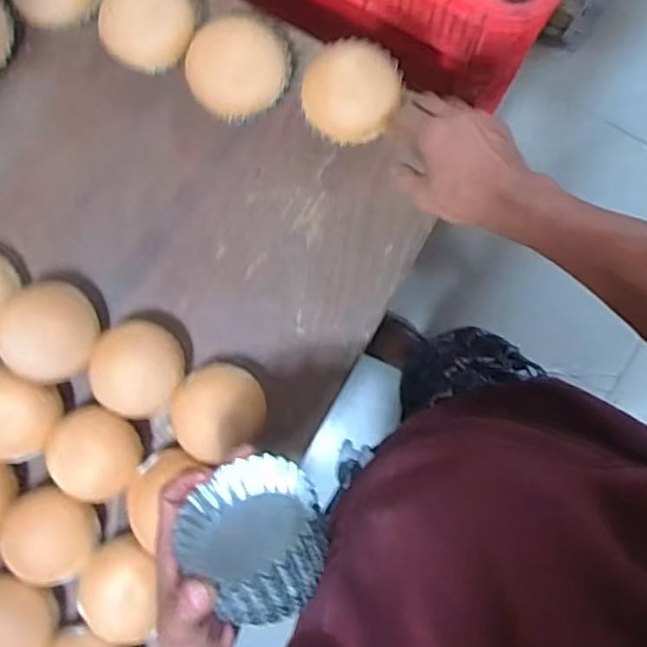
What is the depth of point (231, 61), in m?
0.574
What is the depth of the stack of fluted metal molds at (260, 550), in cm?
45.6
